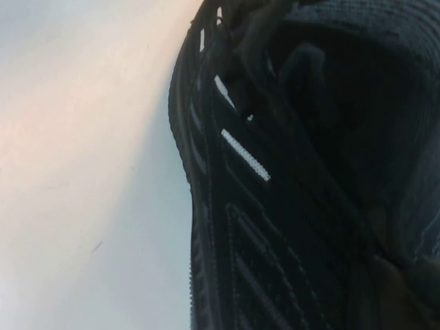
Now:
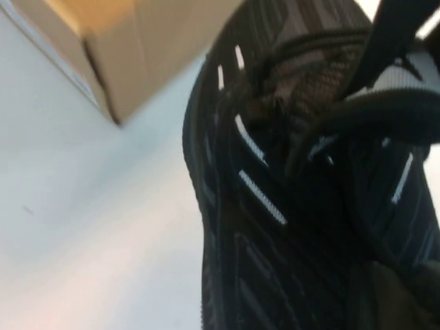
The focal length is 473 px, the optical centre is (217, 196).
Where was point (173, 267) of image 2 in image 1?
[107, 164]
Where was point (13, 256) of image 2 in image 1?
out of view
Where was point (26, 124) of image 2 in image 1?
out of view
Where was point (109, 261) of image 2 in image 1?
[5, 143]
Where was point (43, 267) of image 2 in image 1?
out of view
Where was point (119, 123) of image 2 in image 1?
out of view
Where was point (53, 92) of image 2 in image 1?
out of view
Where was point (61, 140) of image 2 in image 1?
out of view
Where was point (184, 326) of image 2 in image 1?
[114, 250]
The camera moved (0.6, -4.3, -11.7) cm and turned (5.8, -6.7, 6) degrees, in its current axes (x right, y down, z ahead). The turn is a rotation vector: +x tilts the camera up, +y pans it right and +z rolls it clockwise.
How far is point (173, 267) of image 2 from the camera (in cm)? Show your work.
Match in image 1: (107, 164)
Lens distortion: small
With the camera's turn undone = (107, 164) rotated by (-5.8, 6.7, -6) degrees = (164, 221)
Parallax in y = 221 - 267 = -46 px
Pixels from centre = 221 - 196 = 25 px
Depth = (focal length × move down - pixels from centre × move ahead) / parallax = (473 × (-4.3) - 25 × (-11.7)) / (-46) = (-2033.9 - (-292.5)) / (-46) = -1741.4 / (-46) = 37.9 cm
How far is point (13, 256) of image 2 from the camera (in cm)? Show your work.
Match in image 1: out of view, so can't triangulate
Depth by eye ≈ 36.5 cm
